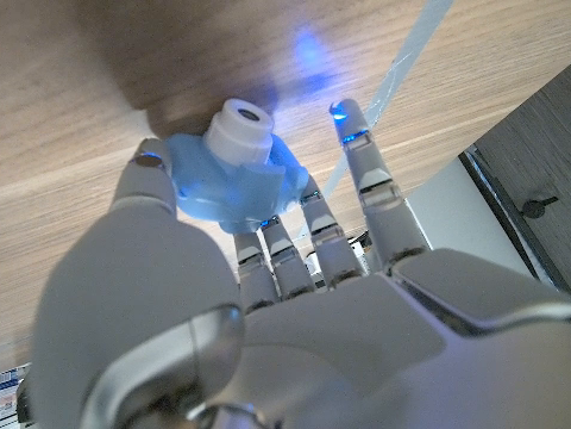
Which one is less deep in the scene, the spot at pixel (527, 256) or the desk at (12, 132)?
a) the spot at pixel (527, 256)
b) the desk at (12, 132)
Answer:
b)
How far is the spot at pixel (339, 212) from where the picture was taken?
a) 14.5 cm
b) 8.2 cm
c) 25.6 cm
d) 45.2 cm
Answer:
d)
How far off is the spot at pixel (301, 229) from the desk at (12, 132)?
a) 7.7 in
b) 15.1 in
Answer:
b)
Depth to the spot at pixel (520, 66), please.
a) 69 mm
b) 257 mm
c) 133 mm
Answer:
b)
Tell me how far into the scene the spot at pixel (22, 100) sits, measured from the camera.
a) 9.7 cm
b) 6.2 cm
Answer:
a)
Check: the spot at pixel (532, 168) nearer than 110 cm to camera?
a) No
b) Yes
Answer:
a)
